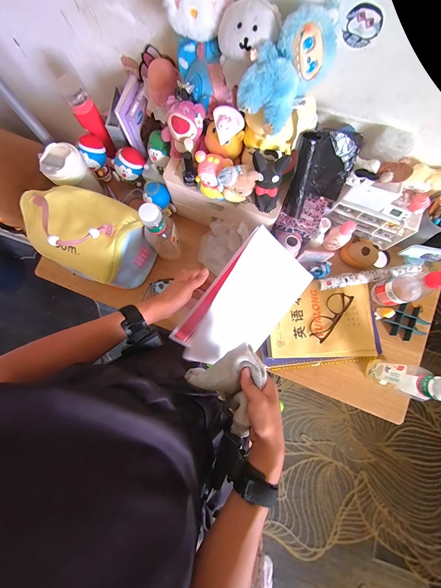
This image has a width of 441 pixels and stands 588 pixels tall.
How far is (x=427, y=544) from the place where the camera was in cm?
124.7

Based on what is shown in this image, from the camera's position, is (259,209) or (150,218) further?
(259,209)

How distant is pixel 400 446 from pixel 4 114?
8.046 feet

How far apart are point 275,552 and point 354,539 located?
16.06 inches

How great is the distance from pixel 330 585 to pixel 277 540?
1.107 ft

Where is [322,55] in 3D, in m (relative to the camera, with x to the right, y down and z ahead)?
(0.137, -0.322, 0.342)

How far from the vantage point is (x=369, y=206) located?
1.792 ft

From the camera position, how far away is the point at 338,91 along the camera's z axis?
1.396 ft

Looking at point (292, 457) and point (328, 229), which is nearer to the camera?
point (328, 229)

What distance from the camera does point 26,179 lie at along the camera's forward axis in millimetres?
764

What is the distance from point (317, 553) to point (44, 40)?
218.2 centimetres

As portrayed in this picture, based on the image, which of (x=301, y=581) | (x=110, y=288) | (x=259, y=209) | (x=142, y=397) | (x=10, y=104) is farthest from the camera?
(x=301, y=581)

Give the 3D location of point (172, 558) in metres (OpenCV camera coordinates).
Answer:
(-0.044, 0.241, 0.222)

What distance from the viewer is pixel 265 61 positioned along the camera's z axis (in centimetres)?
34.1

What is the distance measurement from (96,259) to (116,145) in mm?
314

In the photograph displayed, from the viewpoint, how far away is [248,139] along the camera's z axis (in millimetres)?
441

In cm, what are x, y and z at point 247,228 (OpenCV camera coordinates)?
(5.7, -14.2, 54.3)

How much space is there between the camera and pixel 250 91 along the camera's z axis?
0.350 m

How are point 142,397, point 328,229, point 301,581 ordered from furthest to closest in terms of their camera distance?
1. point 301,581
2. point 328,229
3. point 142,397

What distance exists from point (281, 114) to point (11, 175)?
832 millimetres

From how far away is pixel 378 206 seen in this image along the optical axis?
0.541 metres

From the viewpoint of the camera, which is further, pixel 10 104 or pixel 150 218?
pixel 10 104

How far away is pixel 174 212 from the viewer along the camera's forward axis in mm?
639
